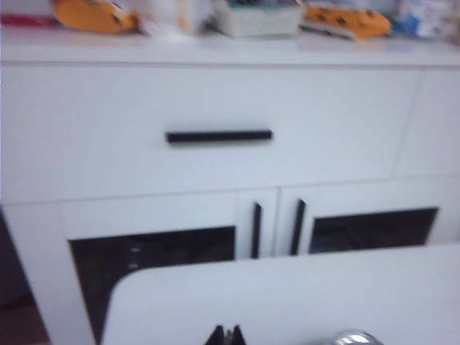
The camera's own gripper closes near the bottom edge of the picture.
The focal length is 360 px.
Ignoring left-right and up-down, how far ahead of the fingers along the tool axis is the drawer at (x=120, y=127)? Answer in a sentence.

The drawer at (x=120, y=127) lies ahead of the gripper tips, along the gripper axis, by 15.6in.

The drawer at (x=120, y=127), left or right of the fingertips, and how much? Answer in a sentence.

With respect to the gripper tips, the lateral displacement of the drawer at (x=120, y=127) is 7.2in to the left.

